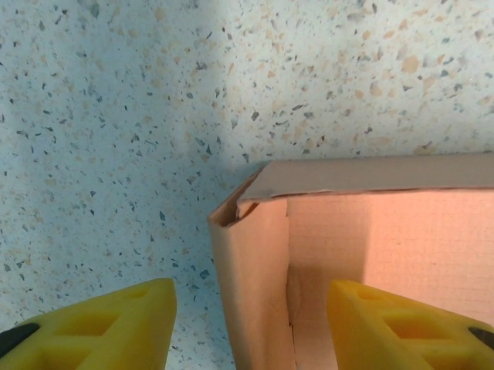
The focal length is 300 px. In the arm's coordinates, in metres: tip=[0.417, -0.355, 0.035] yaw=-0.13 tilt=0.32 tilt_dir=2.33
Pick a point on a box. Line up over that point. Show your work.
Box: pixel (402, 227)
Spot straight below the gripper: (251, 294)
Offset right in the picture: about 0.045 m
Offset up in the picture: about 0.020 m
Picture right, in the arm's axes = (cos(yaw), sin(yaw)) = (cos(-0.13), sin(-0.13)) = (0.992, -0.130)
Picture up, in the arm's axes = (-sin(yaw), cos(yaw)) = (0.130, 0.992)
Move = offset right * picture right + offset up * picture up = 0.045 * (0.992, -0.130) + 0.020 * (0.130, 0.992) = (0.047, 0.014) m
New position = tip + move = (0.417, -0.355) + (0.047, 0.014) = (0.464, -0.341) m
Distance to move = sqrt(0.047^2 + 0.014^2) = 0.049 m
Lined up already (within 0.02 m)? 0.049 >= 0.02, so no
